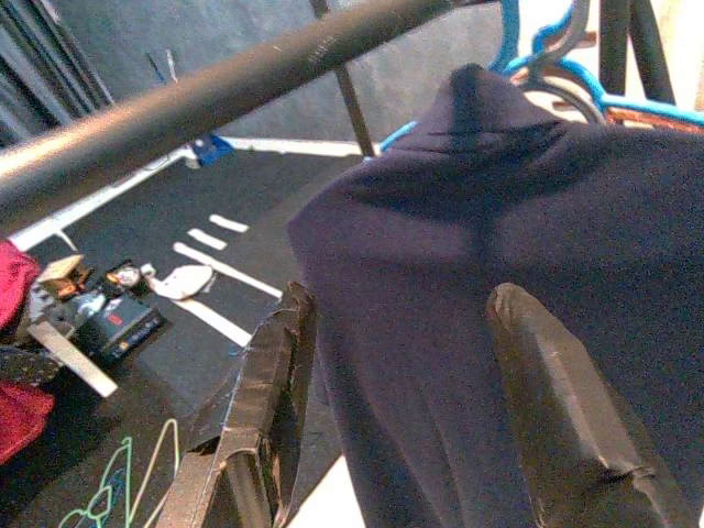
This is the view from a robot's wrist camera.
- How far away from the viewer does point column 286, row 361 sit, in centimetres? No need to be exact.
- 8 centimeters.
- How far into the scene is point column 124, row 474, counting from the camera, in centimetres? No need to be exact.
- 109 centimeters.
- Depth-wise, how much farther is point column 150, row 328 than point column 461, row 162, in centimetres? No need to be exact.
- 126 centimeters.
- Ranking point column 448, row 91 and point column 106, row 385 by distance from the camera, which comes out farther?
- Point column 106, row 385.
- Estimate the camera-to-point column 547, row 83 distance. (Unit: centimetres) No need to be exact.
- 26 centimeters.
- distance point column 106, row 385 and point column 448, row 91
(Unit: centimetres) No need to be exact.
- 140 centimeters.
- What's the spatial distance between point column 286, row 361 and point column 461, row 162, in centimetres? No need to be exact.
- 17 centimeters.
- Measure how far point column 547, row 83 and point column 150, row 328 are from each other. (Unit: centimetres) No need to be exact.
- 147 centimeters.
